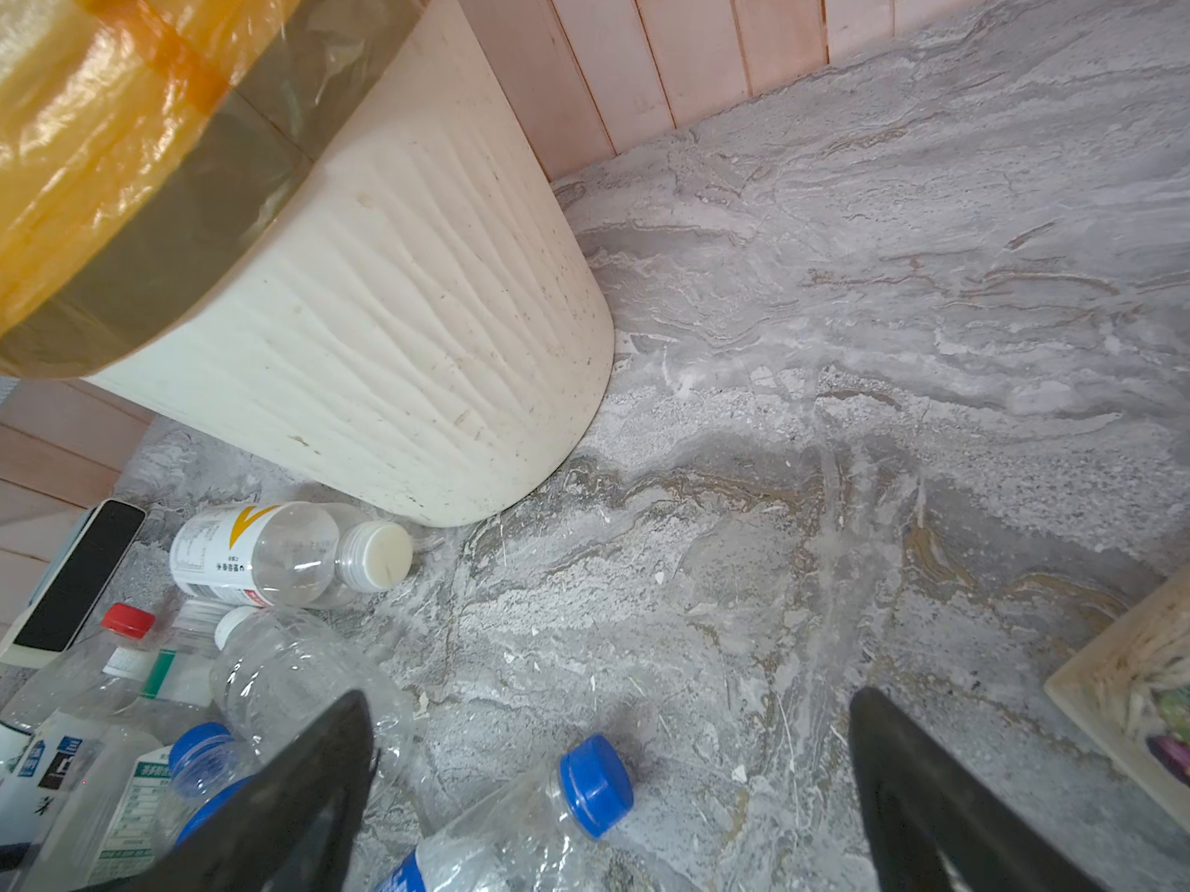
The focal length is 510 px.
With col = 1 - int(2 * x / width), which index would the white-capped bottle at (290, 554) get, column 1 or column 0?
Answer:
column 1
Which direction should the phone at (46, 627) be pushed, toward the camera or away from the camera, so it ends up the same distance from the lens as the blue cap at (595, 775)?
Answer:
toward the camera
From the camera's perspective, is 'to the left of the phone at (46, 627)' a wrong description of where the white-capped bottle at (290, 554) is?
Answer:
yes
If paper is unrolled rightward across the image from beyond both, which of the blue cap at (595, 775) or the phone at (46, 627) vanishes under it second?
Answer:
the blue cap
If the items were numbered upward starting from the bottom of the picture, which of the white-capped bottle at (290, 554) or the blue cap at (595, 775) gets the larger number?
Answer:
the white-capped bottle
If a radar at the camera scanned the scene, which of the phone at (46, 627) or the white-capped bottle at (290, 554) would give the shorter echo delay?
Answer:
the white-capped bottle
